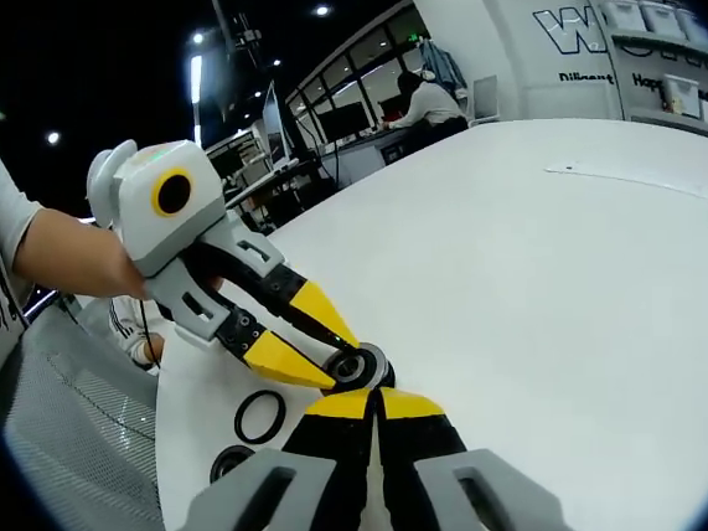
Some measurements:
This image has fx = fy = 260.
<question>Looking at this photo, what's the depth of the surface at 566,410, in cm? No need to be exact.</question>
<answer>8 centimetres</answer>
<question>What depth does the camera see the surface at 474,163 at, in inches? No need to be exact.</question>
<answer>17 inches</answer>
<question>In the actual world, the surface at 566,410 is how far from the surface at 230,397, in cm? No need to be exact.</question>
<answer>22 centimetres</answer>
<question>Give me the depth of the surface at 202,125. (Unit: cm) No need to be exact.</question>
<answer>323 centimetres</answer>
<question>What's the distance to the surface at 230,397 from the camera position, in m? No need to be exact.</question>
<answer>0.18 metres</answer>
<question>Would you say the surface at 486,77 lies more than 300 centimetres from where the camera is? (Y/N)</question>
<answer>N</answer>
